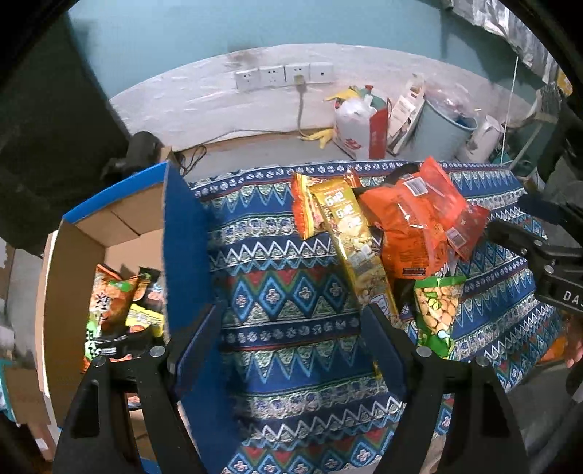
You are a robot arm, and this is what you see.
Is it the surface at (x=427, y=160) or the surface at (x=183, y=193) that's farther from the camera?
the surface at (x=427, y=160)
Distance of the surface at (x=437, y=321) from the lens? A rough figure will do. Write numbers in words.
one hundred seventy-six millimetres
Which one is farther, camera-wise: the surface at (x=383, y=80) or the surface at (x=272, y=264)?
the surface at (x=383, y=80)
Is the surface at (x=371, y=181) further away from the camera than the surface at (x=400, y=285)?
yes
